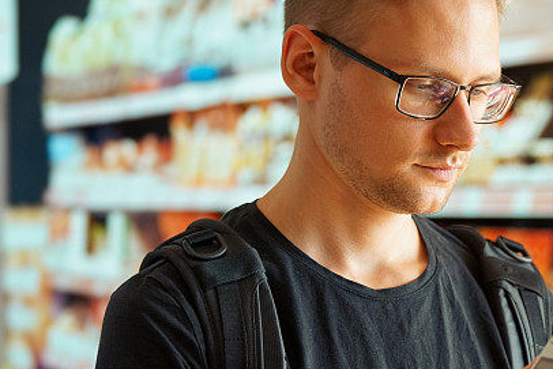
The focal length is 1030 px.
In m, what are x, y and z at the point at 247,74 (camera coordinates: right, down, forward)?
(-0.11, -0.41, 3.81)

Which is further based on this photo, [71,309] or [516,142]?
[71,309]

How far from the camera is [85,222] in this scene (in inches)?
180

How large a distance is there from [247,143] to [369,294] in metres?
2.69

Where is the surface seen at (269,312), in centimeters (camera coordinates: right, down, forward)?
(-1, 14, 113)

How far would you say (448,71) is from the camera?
1143 mm

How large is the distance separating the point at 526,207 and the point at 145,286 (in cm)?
180

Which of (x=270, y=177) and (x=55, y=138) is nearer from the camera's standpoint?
(x=270, y=177)

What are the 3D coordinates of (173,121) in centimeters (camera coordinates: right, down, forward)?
(-42, -26, 427)

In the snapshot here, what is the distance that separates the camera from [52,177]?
173 inches

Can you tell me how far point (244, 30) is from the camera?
3.87 metres

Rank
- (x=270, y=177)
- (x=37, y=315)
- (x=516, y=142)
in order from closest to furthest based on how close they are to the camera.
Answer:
(x=516, y=142), (x=270, y=177), (x=37, y=315)

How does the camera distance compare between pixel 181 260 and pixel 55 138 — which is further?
pixel 55 138

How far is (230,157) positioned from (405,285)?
108 inches

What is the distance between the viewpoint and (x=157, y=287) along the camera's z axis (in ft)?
3.68

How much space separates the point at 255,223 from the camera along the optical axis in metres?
1.26

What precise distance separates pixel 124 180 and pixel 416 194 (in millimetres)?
3372

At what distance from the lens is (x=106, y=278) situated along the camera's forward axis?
14.1 feet

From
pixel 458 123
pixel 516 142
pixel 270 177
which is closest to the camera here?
pixel 458 123

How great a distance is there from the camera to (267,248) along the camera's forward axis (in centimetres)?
122

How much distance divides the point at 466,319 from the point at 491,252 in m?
0.12

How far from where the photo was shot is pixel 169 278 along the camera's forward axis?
44.6 inches

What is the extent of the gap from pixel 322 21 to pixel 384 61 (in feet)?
0.40
